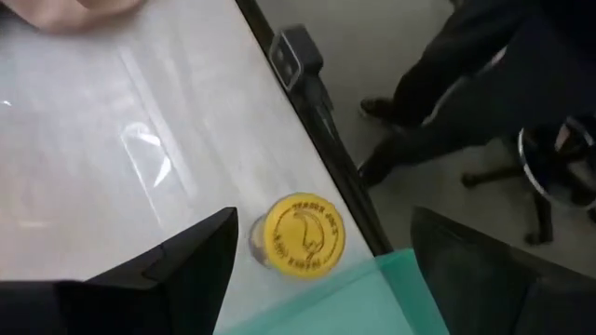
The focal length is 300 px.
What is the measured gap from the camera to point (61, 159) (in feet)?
0.806

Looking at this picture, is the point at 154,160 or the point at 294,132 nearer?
the point at 154,160

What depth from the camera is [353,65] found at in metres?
1.281

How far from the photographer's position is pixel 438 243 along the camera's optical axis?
8.7 cm

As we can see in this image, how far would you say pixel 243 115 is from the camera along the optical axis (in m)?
0.294

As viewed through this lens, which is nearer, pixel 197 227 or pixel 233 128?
pixel 197 227

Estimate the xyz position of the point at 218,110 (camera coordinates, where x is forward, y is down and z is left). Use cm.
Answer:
(28.9, -5.8, 7.8)

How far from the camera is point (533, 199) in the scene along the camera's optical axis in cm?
136.7

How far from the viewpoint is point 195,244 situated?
7.4 cm

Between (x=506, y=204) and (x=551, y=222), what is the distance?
21.4cm

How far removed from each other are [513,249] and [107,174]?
0.279 metres

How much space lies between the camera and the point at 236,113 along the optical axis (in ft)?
0.959

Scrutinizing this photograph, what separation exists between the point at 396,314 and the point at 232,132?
231mm

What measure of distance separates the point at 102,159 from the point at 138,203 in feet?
0.158

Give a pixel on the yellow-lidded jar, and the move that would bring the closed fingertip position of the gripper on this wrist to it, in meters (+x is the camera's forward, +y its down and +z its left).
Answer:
(304, 235), offset (0.058, 0.017, 0.007)

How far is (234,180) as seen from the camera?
277mm

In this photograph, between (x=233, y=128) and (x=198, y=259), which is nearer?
(x=198, y=259)

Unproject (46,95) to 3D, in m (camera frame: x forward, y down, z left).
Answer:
(0.254, -0.064, 0.216)
